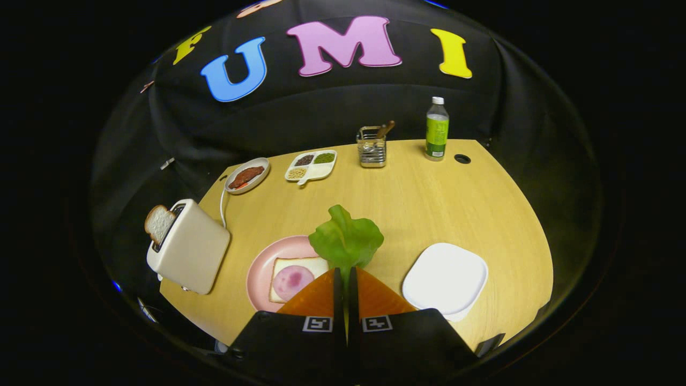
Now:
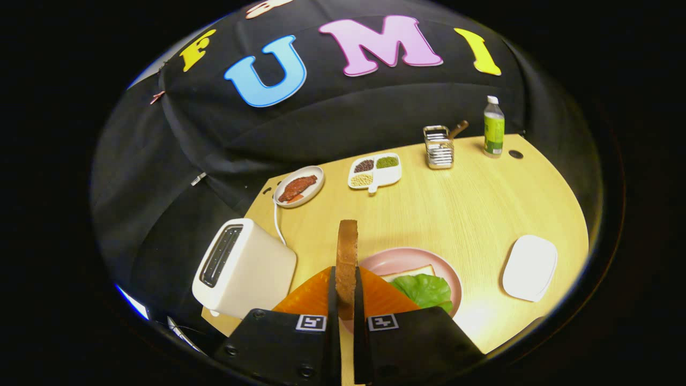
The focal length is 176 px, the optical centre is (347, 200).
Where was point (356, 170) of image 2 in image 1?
[296, 164]
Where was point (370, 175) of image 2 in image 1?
[305, 169]
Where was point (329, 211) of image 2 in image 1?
[265, 199]
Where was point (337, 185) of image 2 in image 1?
[277, 177]
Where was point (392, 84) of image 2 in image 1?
[345, 84]
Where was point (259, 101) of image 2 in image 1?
[224, 96]
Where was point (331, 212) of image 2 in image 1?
[266, 200]
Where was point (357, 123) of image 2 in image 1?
[306, 119]
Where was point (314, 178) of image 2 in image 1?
[261, 168]
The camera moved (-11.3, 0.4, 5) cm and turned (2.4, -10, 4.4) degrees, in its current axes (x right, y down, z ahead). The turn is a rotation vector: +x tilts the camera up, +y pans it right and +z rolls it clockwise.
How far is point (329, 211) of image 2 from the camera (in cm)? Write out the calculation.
Same point in image 1: (265, 199)
Lens distortion: too large to triangulate
Depth ≈ 47.2 cm
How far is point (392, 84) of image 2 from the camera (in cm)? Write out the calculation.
Same point in image 1: (345, 84)
Lens distortion: too large to triangulate
Depth ≈ 46.8 cm
